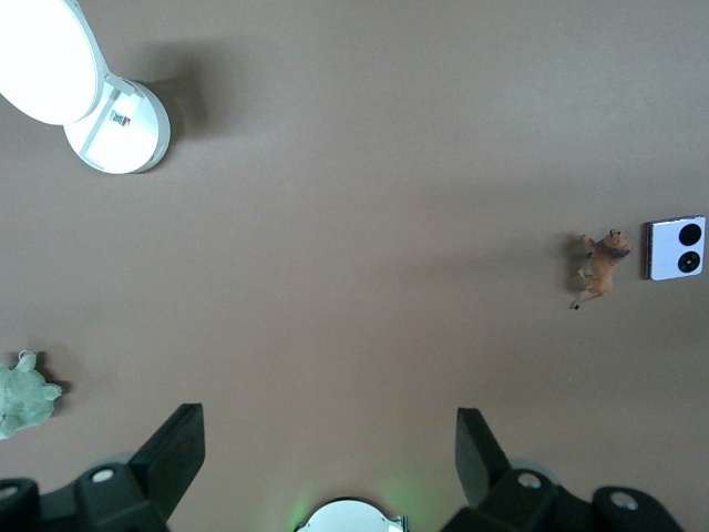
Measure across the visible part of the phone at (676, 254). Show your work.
Actual span ~ 8.6 cm
Edge pixels: (672, 219), (679, 278)
Apparent span = sqrt((679 - 672)**2 + (278 - 219)**2) = 59 px
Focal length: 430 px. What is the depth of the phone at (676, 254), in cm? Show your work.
Depth = focal length * actual span / apparent span = 430 * 8.6 / 59 = 62.7 cm
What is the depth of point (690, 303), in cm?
63.6
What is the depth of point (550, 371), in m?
0.661
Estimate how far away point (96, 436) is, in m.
0.678
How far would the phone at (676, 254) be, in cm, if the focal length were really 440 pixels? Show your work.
Depth = focal length * actual span / apparent span = 440 * 8.6 / 59 = 64.1 cm
